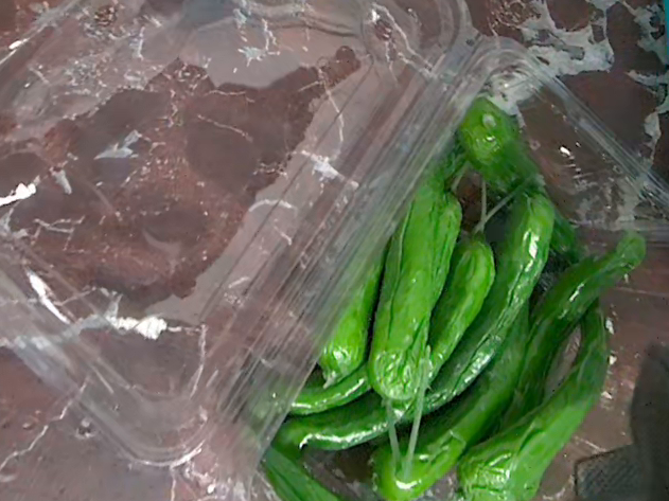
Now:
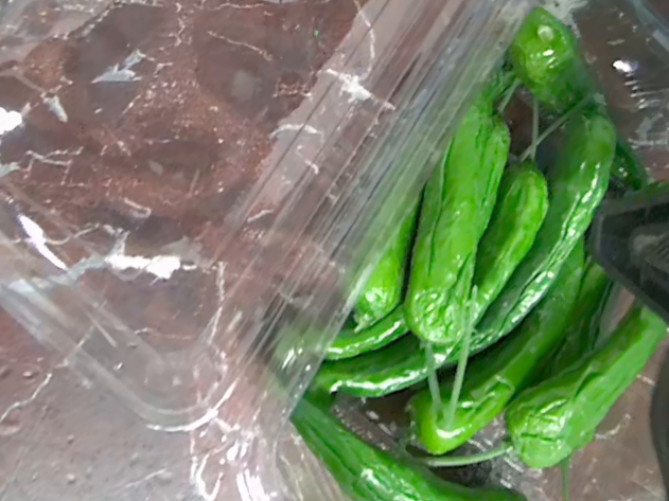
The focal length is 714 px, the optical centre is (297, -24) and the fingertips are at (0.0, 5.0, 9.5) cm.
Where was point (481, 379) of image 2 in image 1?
[436, 435]
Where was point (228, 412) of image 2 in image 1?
[204, 461]
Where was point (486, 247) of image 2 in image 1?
[439, 311]
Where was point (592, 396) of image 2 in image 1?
[535, 450]
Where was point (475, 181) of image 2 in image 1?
[429, 252]
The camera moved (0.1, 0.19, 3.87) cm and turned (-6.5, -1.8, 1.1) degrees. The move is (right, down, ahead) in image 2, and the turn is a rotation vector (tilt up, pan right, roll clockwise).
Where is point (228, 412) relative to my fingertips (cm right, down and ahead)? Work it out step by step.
In image 1: (204, 461)
Lens distortion: small
Without the rotation = (204, 461) rotated by (6.5, 1.8, -1.1) degrees = (240, 351)
Parallax in y = 351 - 412 = -61 px
Pixels from centre = 351 - (-24) = 375 px
Depth = (focal length · move down - pixels from centre · move ahead) / parallax = (714 · 0.19 - 375 · 3.87) / (-61) = (135.66 - 1451.25) / (-61) = -1315.59 / (-61) = 21.6 cm
Right of the camera ≈ -2.1 cm
Down from the camera ≈ 12.4 cm
From the fingertips = (right, down, depth) - fingertips = (-2.1, 12.4, 21.6) - (0.0, 5.0, 9.5) = (-2.1, 7.4, 12.1) cm
Between the fingers? no
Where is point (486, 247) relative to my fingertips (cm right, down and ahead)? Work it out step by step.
In image 1: (439, 311)
Lens distortion: small, but non-square pixels can throw off triangulation
Depth by eye ≈ 22.6 cm
Right of the camera ≈ 6.0 cm
Down from the camera ≈ 8.0 cm
From the fingertips = (right, down, depth) - fingertips = (6.0, 8.0, 22.6) - (0.0, 5.0, 9.5) = (6.0, 3.0, 13.1) cm
Between the fingers? no
